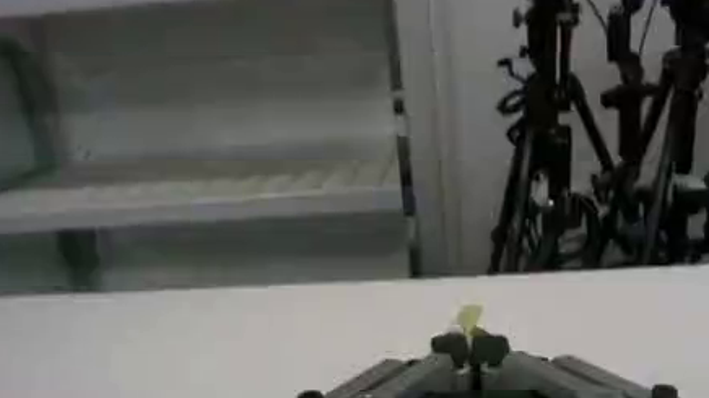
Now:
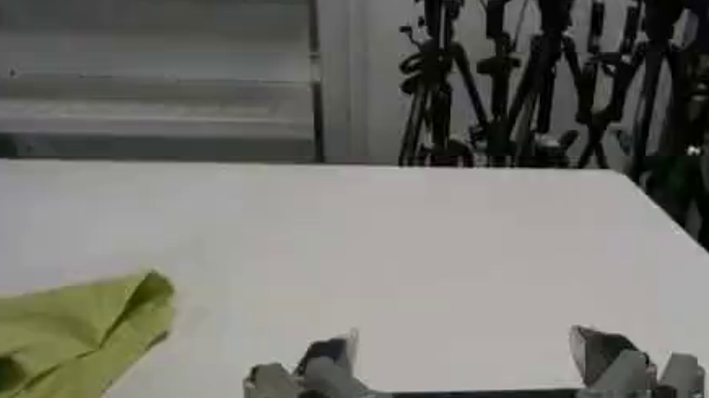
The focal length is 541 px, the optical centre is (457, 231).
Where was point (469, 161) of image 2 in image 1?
[592, 216]
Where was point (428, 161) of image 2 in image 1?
[540, 221]
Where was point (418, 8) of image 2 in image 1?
[519, 35]
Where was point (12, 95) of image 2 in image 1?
[81, 179]
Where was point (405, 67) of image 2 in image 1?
[503, 108]
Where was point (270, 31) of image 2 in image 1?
[347, 81]
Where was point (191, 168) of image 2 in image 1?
[235, 292]
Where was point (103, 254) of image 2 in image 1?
out of view
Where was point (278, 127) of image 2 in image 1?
[360, 197]
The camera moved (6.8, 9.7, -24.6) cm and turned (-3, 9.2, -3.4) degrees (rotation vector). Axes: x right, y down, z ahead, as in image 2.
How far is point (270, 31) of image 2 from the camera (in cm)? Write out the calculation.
Match in image 1: (347, 81)
Lens distortion: small
Without the rotation = (347, 81) rotated by (3, -9.2, 3.4) degrees = (261, 33)
Disparity in x = 261 − 270 = -9 px, too small to triangulate
Estimated depth ≈ 139.5 cm
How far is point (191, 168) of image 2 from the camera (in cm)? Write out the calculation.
Match in image 1: (235, 292)
Lens distortion: small
Without the rotation = (235, 292) rotated by (3, -9.2, 3.4) degrees = (124, 250)
Disparity in y = 250 − 168 = 82 px
Pixels from centre = 250 − 231 = 19 px
Depth = (focal length × move down − pixels from centre × move ahead) / disparity = (541 × 9.7 − 19 × (-24.6)) / 82 = (5247.7 − (-467.4)) / 82 = 5715.1 / 82 = 69.7 cm
